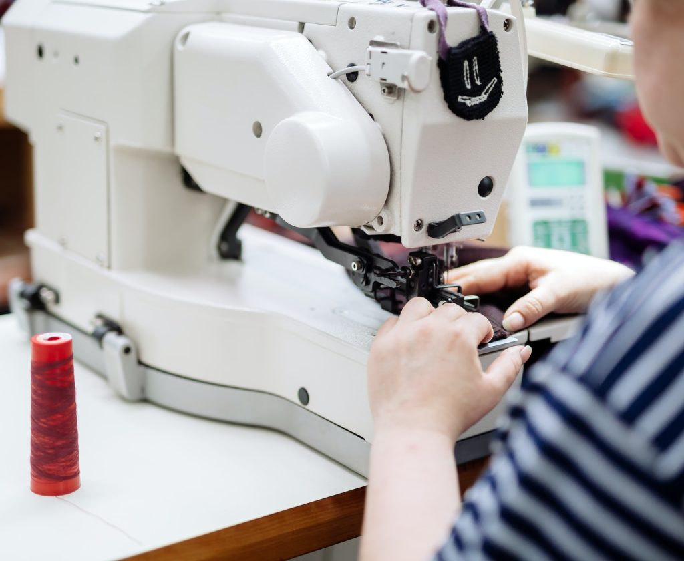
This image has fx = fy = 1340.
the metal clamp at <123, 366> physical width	3 centimetres.
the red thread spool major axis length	14 centimetres.
